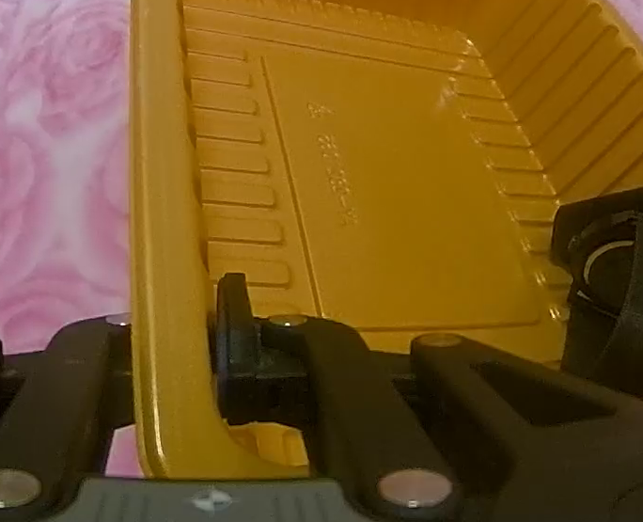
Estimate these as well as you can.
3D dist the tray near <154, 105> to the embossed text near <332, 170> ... 4.0 in
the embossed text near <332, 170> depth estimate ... 9.1 in
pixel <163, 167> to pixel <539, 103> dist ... 8.1 in
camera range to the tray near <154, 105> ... 5.4 in
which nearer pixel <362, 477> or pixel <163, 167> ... Pixel <362, 477>
